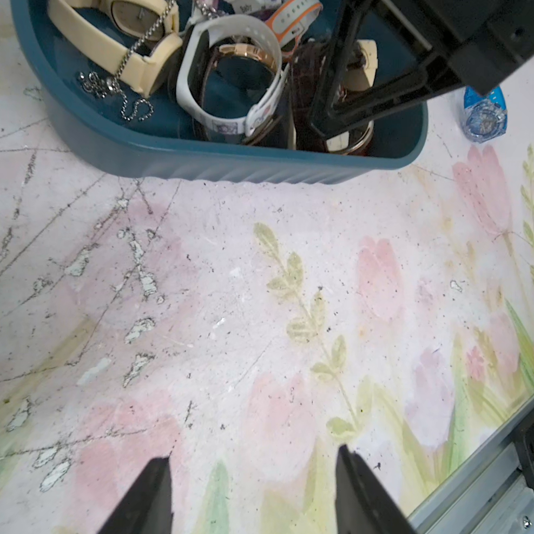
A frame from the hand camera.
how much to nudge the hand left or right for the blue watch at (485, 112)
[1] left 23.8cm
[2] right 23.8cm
2
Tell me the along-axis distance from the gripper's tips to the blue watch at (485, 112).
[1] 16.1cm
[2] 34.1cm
2
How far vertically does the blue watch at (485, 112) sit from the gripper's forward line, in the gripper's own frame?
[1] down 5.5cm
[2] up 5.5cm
2
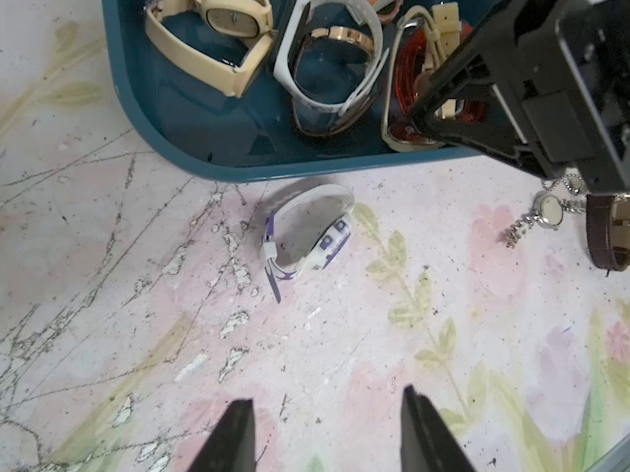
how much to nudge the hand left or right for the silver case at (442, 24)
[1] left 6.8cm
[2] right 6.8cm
2
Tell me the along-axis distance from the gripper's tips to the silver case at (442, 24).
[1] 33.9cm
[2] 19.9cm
2
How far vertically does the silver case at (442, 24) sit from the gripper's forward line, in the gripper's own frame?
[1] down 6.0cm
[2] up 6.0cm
2
